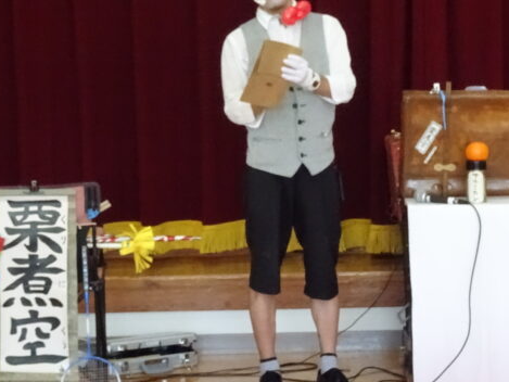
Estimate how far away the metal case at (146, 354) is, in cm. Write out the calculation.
Edge pixels: (107, 357), (196, 352)
True size ≈ 36.7 cm
Size in pixels = √((196 − 107)² + (357 − 352)²) = 89 px
Focal length ≈ 1870 px
Distance = focal length × true size / size in pixels = 1870 × 36.7 / 89 = 771.1 cm
